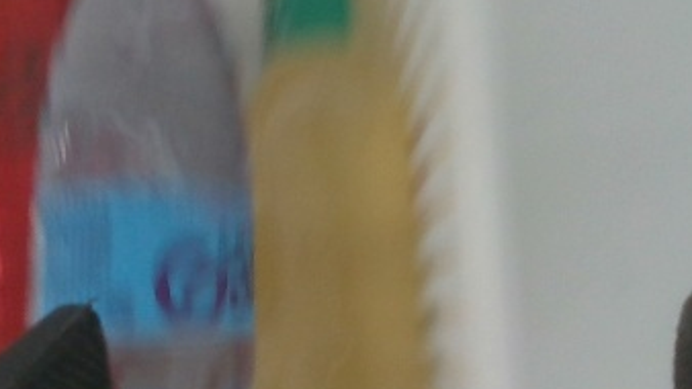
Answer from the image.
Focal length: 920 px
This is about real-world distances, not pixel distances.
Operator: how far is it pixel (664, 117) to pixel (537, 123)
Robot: 5.1 centimetres
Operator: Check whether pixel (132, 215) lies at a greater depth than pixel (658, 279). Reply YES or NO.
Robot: NO
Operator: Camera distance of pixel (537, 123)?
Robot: 36.5 centimetres
